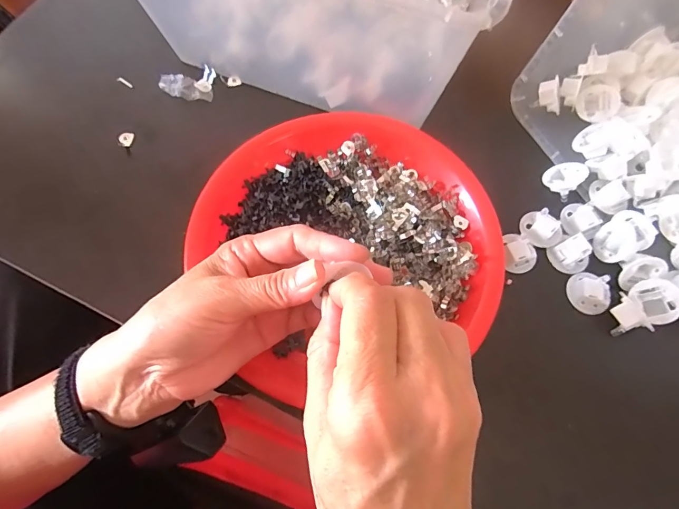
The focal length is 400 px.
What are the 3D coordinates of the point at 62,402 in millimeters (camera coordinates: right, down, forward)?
(-160, 86, 229)

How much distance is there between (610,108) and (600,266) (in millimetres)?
139

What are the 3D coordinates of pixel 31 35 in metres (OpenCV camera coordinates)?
(-0.299, -0.213, 0.386)

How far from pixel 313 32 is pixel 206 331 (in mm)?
299

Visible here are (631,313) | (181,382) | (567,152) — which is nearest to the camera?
(181,382)

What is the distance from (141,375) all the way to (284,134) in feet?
0.71

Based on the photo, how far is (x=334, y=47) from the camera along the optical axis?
0.37m

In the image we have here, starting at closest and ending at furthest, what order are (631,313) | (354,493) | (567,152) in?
(354,493), (631,313), (567,152)

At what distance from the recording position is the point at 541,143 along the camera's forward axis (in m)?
0.36

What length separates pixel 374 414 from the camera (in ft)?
0.42

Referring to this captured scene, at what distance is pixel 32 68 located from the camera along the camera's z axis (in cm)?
38.0

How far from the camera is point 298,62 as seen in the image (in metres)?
0.37

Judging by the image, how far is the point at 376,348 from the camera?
0.470 feet

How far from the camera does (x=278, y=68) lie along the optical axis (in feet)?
1.23

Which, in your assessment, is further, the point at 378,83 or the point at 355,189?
the point at 378,83

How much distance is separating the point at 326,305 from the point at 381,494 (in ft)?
0.27

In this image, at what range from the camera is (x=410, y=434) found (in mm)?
129

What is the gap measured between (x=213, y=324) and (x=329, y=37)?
29.4 cm

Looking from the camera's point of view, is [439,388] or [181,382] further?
[181,382]

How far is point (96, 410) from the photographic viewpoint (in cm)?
22.9

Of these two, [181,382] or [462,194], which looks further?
[462,194]

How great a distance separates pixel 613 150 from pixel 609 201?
0.05 metres

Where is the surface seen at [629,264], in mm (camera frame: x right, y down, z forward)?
(223, 7, 306)
